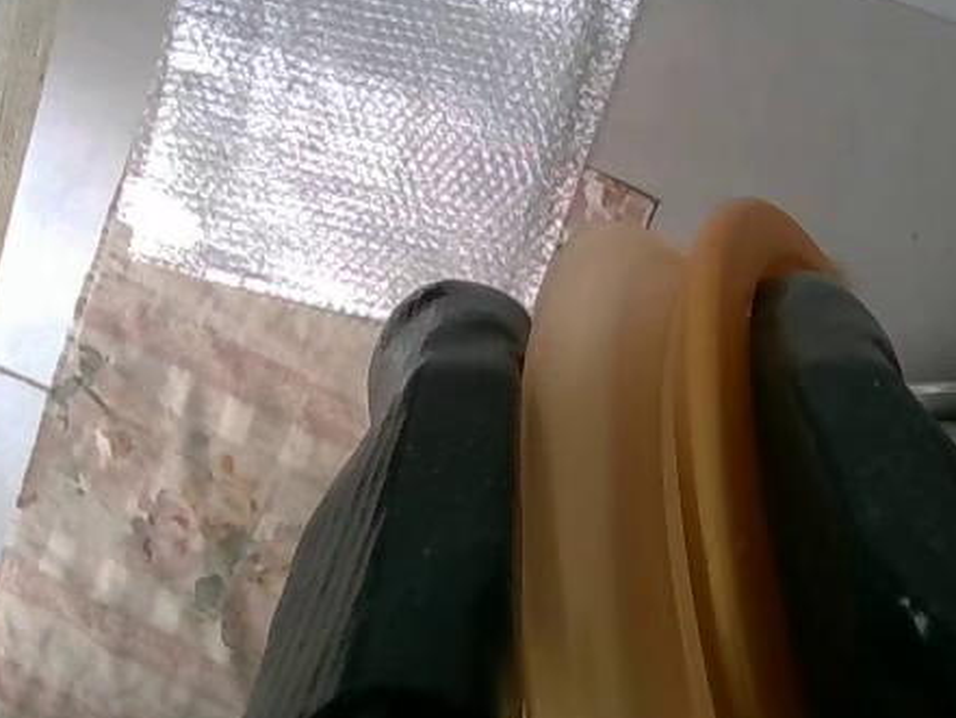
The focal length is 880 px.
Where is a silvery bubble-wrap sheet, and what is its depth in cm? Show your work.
Pixel: (382, 87)
Edge pixels: (163, 64), (582, 166)
Size in pixels = sqrt((582 - 163)^2 + (166 - 64)^2) = 431 px
Physical size: about 32.5 cm
Depth = focal length * physical size / size in pixels = 880 * 32.5 / 431 = 66.4 cm
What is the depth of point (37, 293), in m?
0.714
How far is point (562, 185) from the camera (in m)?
0.625
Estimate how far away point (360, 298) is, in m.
0.656
